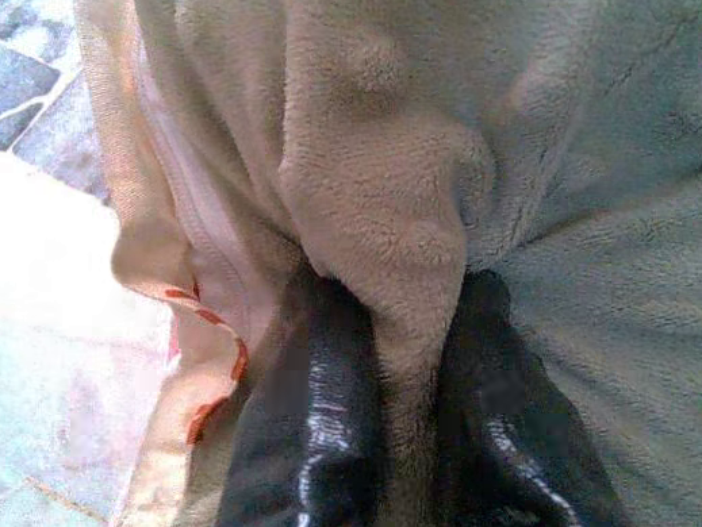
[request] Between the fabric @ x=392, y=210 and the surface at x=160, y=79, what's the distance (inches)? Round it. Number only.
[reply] 2
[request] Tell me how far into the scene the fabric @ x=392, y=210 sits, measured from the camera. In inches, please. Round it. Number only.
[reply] 3
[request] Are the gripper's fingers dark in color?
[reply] Yes, they are.
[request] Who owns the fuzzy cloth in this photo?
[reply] The photo doesn't show who owns it, so I can't tell.
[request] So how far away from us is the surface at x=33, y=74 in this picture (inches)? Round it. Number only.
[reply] 21
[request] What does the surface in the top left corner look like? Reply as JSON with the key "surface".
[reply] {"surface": "gray stone-like tiles with pale lines between them"}
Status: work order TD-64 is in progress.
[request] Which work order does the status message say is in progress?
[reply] The work order in progress is TD-64.
